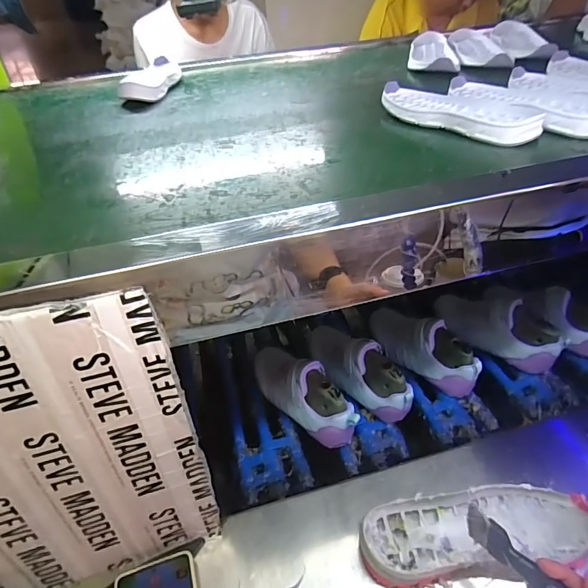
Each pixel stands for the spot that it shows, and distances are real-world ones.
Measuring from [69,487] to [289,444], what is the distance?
0.985 feet

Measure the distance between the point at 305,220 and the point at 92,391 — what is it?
0.719ft

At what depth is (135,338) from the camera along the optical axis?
312mm

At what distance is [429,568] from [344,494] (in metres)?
0.12

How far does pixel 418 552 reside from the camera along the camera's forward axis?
0.43m

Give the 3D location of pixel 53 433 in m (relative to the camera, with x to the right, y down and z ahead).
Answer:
(-0.200, 0.116, 0.337)

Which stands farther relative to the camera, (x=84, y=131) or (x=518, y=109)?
(x=84, y=131)

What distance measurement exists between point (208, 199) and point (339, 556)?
0.41 metres

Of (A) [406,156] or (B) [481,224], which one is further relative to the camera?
(B) [481,224]

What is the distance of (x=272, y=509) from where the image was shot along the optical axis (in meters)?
0.49

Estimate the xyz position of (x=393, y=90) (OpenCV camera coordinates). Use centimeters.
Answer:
(13.9, -28.4, 56.6)

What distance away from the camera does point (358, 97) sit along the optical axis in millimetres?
599

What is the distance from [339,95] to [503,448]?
54.5 centimetres

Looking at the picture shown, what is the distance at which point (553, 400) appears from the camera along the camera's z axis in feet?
2.03

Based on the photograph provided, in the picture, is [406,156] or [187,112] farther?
[187,112]

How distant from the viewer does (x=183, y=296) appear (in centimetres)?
81.4

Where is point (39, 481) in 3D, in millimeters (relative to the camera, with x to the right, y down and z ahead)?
(-224, 165, 357)

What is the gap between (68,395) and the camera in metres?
0.32

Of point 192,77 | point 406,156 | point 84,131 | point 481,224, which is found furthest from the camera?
point 481,224

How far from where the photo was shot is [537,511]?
1.520 feet

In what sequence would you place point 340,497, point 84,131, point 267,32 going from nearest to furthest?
point 340,497 → point 84,131 → point 267,32

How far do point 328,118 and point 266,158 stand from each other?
5.61 inches

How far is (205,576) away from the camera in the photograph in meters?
0.44
